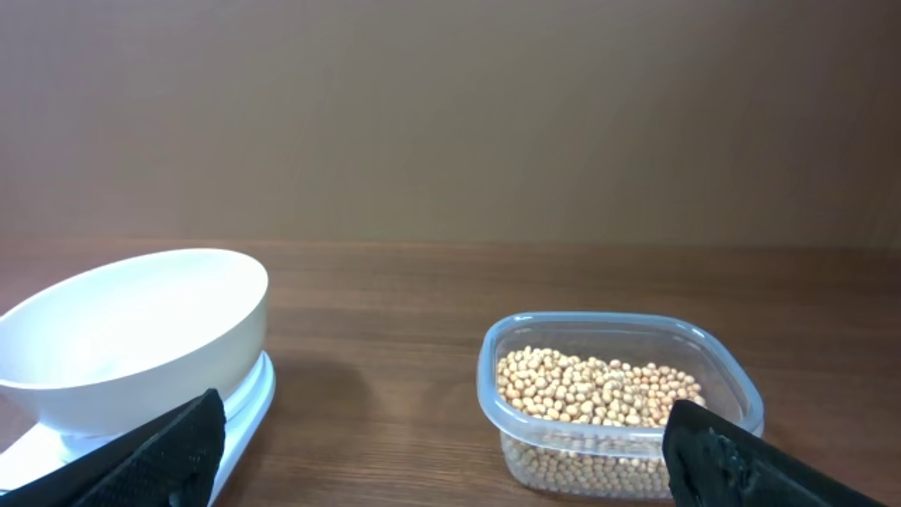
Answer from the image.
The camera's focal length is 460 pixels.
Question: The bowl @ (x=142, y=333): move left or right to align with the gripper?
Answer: right

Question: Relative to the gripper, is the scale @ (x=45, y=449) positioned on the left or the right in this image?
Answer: left

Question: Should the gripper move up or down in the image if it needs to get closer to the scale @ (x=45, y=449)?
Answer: down

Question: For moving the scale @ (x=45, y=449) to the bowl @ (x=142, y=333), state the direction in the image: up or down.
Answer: up

